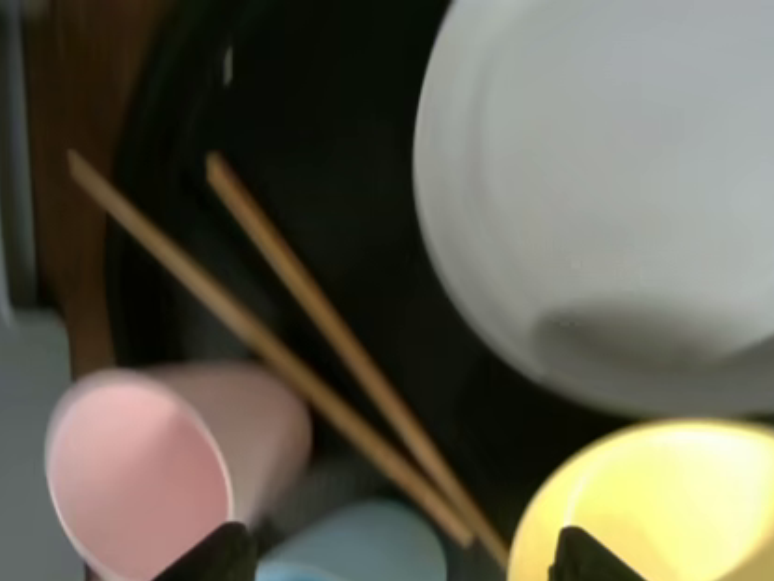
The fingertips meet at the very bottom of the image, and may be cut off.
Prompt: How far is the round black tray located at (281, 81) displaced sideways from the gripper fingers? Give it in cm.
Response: About 5.2 cm left.

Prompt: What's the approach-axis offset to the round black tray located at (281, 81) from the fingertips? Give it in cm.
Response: Around 20.8 cm to go.

